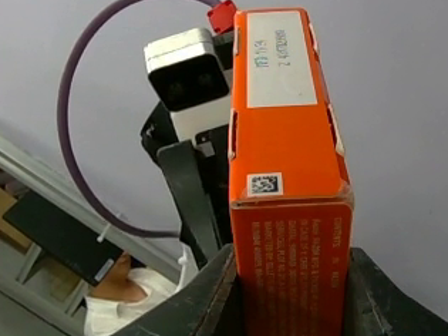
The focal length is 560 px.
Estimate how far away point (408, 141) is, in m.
0.79
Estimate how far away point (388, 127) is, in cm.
78.8
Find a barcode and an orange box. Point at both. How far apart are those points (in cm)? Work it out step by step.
Barcode: at (262, 185), depth ≈ 10.4 cm
Orange box: at (290, 192), depth ≈ 10.2 cm
Difference in the image plane ≈ 0.5 cm
Depth difference = 10.4 − 10.2 = 0.2 cm
Straight-line distance = √(difference in the image plane² + depth difference²) = √(0.5² + 0.2²) = 0.5 cm
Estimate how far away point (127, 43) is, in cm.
80.1
